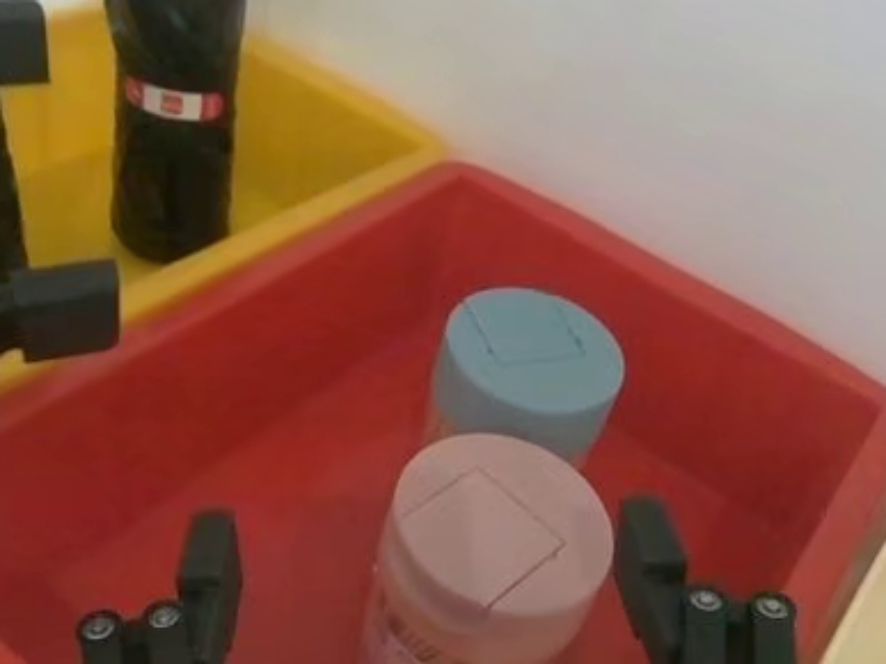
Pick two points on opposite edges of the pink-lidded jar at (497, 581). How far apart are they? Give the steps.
Real size ≈ 4.7 cm
Edges: (376, 562), (596, 597)
Size in pixels = √((596 − 376)² + (597 − 562)²) = 223 px
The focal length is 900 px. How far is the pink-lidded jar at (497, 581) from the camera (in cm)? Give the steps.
Distance = focal length × real size ÷ size in pixels = 900 × 4.7 ÷ 223 = 19.0 cm
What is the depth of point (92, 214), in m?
0.377
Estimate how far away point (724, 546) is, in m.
0.295
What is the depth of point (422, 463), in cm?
20.3
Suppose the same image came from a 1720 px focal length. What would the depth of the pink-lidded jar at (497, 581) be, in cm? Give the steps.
Distance = focal length × real size ÷ size in pixels = 1720 × 4.7 ÷ 223 = 36.3 cm
